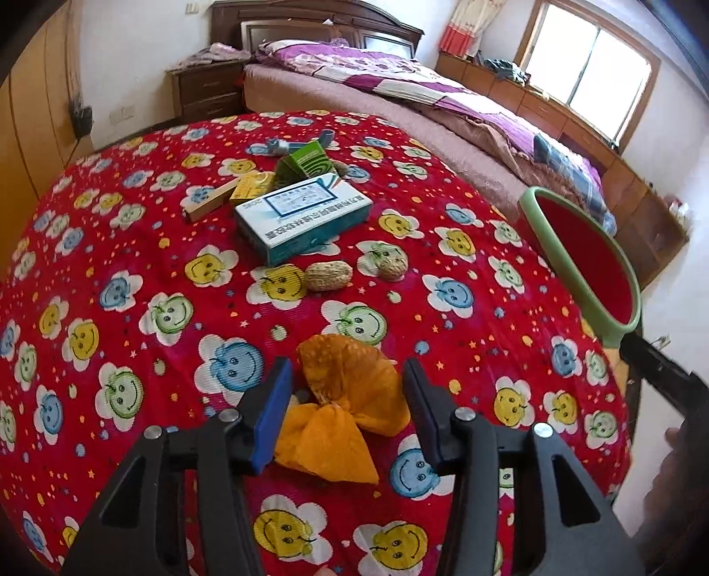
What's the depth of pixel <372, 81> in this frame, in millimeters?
About 898 millimeters.
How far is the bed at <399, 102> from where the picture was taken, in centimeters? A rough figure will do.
It's about 87 centimeters away.
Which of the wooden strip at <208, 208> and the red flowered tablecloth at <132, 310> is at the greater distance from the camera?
Probably the wooden strip.
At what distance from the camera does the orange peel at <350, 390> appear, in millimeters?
Roughly 111 millimeters.
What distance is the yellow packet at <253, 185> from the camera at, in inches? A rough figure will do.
7 inches, roughly.
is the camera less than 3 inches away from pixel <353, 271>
nope
